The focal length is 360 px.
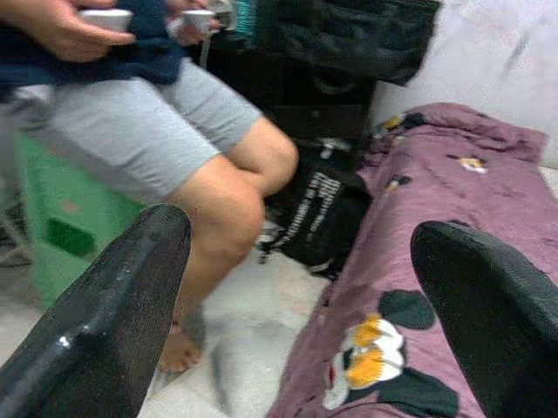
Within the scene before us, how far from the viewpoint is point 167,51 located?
68.3 cm

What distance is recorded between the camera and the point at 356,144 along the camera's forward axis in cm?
113.8

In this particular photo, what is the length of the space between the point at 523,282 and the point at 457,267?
17 millimetres

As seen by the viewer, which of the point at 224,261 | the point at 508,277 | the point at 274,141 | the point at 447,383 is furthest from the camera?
the point at 274,141

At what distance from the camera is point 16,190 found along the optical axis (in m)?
0.874

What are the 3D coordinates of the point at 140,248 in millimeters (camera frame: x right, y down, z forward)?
(-28, 8, 71)

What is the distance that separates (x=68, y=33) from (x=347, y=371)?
630 millimetres

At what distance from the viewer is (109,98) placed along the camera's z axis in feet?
1.820

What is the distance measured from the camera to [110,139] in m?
0.555

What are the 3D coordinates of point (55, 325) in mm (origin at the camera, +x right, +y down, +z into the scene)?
(-35, 18, 55)

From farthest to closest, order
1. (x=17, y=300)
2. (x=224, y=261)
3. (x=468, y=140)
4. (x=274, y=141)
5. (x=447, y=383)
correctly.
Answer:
(x=468, y=140) > (x=17, y=300) > (x=274, y=141) > (x=224, y=261) > (x=447, y=383)

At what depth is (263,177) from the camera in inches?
31.60

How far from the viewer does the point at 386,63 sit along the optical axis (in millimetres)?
952

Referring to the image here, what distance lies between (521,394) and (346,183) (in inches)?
41.96

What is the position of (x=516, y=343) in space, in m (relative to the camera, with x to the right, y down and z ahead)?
(0.042, 0.024, 0.063)

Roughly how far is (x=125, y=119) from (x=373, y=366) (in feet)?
1.727

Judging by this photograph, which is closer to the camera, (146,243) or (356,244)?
(146,243)

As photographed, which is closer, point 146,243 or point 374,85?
point 146,243

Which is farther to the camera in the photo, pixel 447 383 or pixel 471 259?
pixel 447 383

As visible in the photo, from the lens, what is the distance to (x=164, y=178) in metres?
0.562

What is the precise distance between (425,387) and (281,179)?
50.7 centimetres

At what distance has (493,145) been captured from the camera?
1230 mm

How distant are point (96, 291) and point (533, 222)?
1035mm
